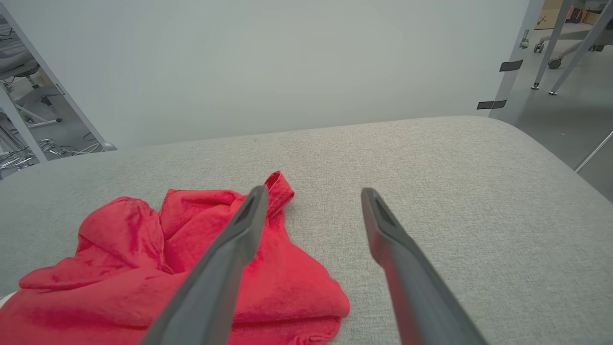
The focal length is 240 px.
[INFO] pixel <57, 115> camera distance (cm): 187
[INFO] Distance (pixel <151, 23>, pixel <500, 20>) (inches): 30
